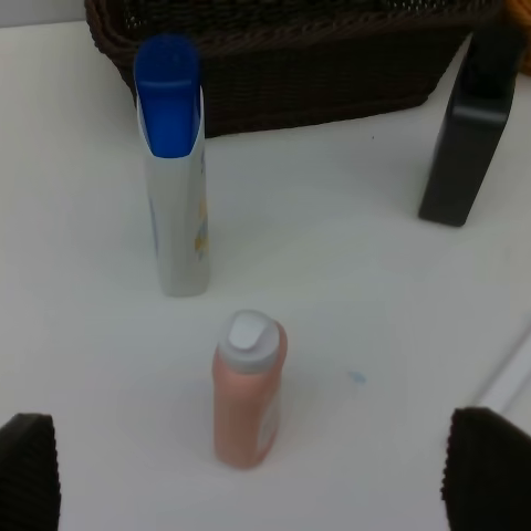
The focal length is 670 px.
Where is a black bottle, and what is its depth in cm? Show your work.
Location: (469, 134)
Edges: (446, 110), (504, 127)
Size in pixels = √((504 − 446)² + (127 − 110)²) = 60 px
Actual size ≈ 3.6 cm
Distance = focal length × actual size ÷ size in pixels = 670 × 3.6 ÷ 60 = 40.2 cm
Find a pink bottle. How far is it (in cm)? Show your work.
Location: (249, 389)
Edges: (212, 385), (279, 393)
Size in pixels = √((279 − 212)² + (393 − 385)²) = 67 px
Actual size ≈ 3.4 cm
Distance = focal length × actual size ÷ size in pixels = 670 × 3.4 ÷ 67 = 34.0 cm
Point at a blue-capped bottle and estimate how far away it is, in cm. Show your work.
Location: (174, 166)
Edges: (145, 167), (205, 162)
Size in pixels = √((205 − 145)² + (167 − 162)²) = 60 px
Actual size ≈ 3.2 cm
Distance = focal length × actual size ÷ size in pixels = 670 × 3.2 ÷ 60 = 35.7 cm
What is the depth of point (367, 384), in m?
0.412
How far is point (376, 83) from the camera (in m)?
0.518
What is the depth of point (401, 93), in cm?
53.4
